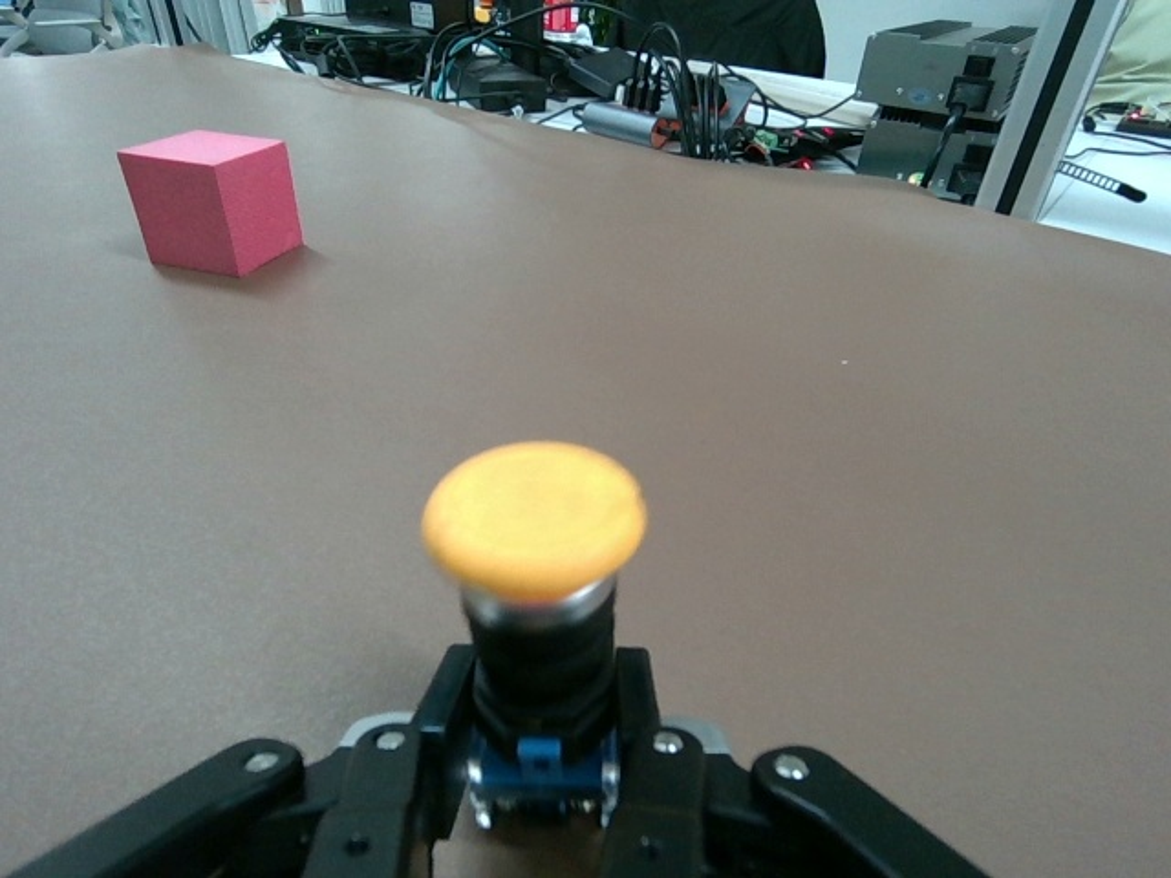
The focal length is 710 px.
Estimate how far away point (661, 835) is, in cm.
8.8
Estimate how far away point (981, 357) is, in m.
0.348
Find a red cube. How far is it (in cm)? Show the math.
Location: (213, 200)
Opposite edges: (140, 222), (291, 185)
Size in the image = sqrt((291 - 140)**2 + (222 - 185)**2) = 155 px
Real size ~ 8.0 cm
Distance = focal length * real size / size in the image = 710 * 8.0 / 155 = 36.6 cm
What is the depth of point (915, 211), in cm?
52.9
